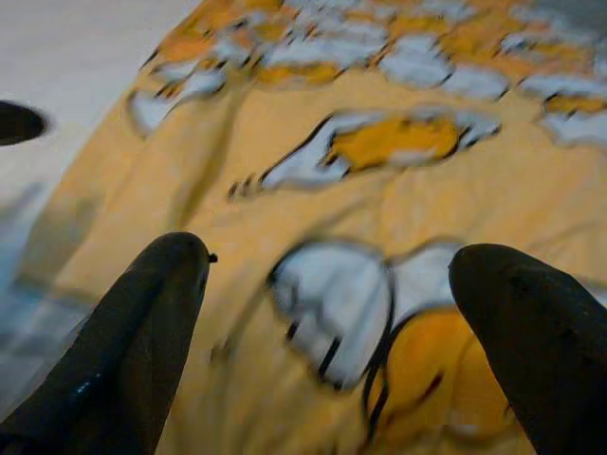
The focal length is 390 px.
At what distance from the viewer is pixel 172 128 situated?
1.213 ft

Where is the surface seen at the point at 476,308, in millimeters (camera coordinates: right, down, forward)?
(42, 20, 92)

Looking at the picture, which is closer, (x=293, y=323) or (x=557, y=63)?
(x=293, y=323)

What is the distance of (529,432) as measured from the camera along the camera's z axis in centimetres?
7.5

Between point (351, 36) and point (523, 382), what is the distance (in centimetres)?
72.5

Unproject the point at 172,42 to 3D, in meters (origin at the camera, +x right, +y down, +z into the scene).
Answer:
(-0.212, -0.302, 0.633)

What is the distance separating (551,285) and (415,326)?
8.21 inches

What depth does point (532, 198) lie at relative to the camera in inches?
13.32

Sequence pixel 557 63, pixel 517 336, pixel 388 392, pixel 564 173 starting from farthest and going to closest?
pixel 557 63 → pixel 564 173 → pixel 388 392 → pixel 517 336

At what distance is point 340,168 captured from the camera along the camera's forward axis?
357 millimetres

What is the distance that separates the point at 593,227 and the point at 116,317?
1.222ft

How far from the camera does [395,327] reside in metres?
0.27

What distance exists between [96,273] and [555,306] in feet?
0.93

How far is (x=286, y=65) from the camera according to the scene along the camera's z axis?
1.869ft

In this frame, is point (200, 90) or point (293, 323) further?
point (200, 90)

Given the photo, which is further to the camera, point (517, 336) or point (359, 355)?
point (359, 355)

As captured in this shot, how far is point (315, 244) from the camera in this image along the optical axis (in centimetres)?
29.9

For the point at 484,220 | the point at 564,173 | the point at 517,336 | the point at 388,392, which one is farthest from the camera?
the point at 564,173

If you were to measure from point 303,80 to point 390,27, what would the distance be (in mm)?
346

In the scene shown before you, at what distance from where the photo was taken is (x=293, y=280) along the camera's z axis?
286 millimetres

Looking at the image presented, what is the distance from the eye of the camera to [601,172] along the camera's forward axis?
37.1 cm

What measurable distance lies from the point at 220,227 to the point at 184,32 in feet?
1.68

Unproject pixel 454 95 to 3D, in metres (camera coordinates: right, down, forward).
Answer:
(0.202, -0.169, 0.500)
